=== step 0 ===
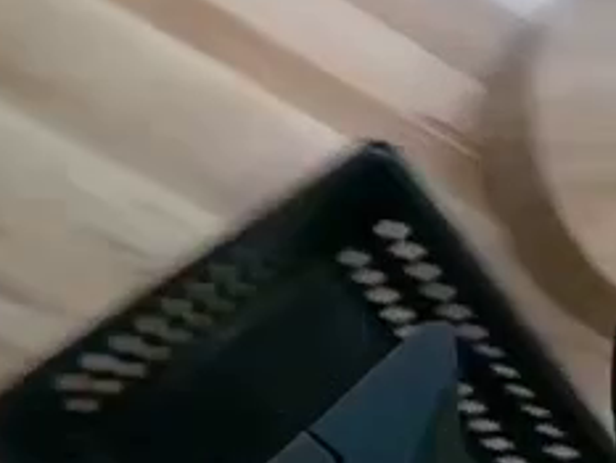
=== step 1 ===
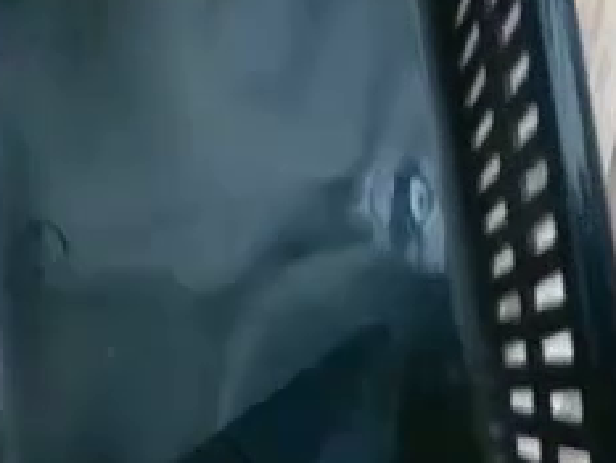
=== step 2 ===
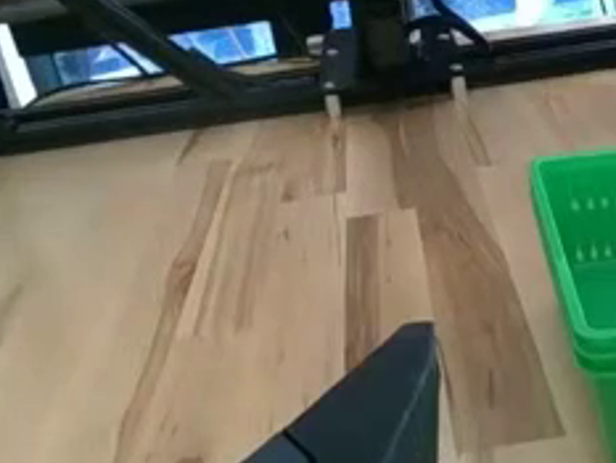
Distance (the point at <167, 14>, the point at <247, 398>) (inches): 23.4
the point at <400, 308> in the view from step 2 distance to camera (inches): 17.0
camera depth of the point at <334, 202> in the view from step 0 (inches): 8.8
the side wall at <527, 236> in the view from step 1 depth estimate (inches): 4.7
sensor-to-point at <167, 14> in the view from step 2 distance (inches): 35.3
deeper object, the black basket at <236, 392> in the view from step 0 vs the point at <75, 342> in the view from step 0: black basket at <236, 392> in the view from step 0
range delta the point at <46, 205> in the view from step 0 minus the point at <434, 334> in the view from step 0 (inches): 6.1
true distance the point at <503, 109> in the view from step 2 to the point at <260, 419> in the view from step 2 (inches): 14.6
